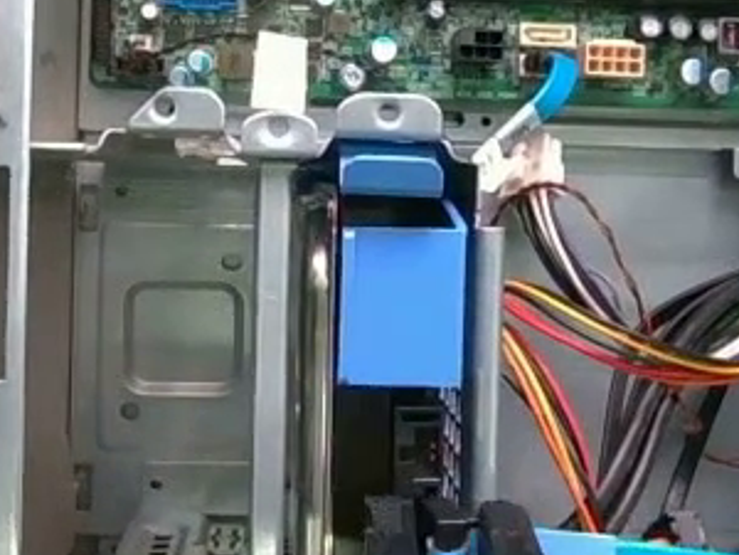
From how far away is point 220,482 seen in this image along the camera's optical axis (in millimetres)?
324

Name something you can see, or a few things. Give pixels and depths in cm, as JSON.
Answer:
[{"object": "disk", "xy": [400, 292], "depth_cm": 16.4}]

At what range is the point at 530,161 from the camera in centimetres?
30.7

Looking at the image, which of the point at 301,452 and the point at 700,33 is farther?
the point at 700,33

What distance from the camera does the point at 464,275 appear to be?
0.173m

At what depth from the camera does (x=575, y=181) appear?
1.059 ft

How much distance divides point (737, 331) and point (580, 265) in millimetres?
48

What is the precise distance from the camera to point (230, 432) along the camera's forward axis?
0.324m

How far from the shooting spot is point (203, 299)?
319 millimetres

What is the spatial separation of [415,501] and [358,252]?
1.70 inches

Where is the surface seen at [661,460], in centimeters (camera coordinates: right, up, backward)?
(9.7, -6.0, -33.4)

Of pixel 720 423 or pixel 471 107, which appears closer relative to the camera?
pixel 471 107

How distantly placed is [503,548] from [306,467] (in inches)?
1.69

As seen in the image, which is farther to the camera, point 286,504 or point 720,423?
point 720,423

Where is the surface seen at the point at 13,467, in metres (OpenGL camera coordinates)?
(-0.055, -0.029, -0.152)

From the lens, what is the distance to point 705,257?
0.331 m

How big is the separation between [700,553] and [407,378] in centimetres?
5.6

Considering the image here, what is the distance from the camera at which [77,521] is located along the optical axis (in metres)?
0.317
